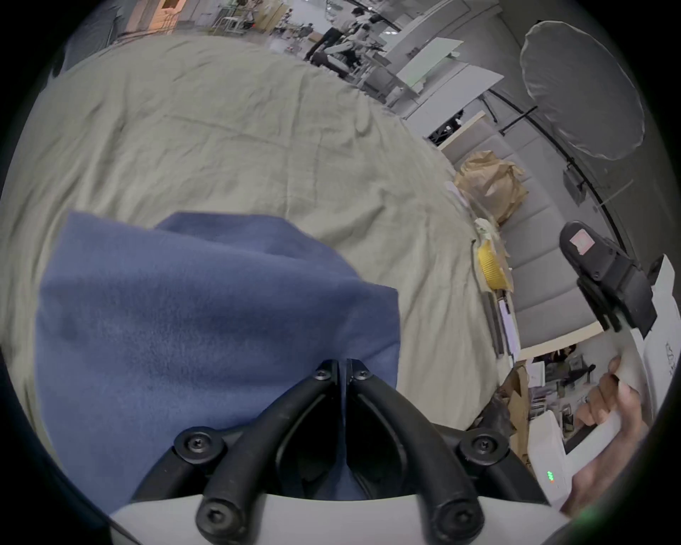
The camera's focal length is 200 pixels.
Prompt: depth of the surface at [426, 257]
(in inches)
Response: ~10.9 inches.

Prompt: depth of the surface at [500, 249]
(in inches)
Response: ~19.4 inches.

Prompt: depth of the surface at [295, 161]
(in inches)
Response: ~7.7 inches.

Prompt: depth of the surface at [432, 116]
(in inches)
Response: ~81.2 inches.

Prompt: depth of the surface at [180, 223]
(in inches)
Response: ~4.1 inches.

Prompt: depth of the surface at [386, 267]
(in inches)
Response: ~8.4 inches.

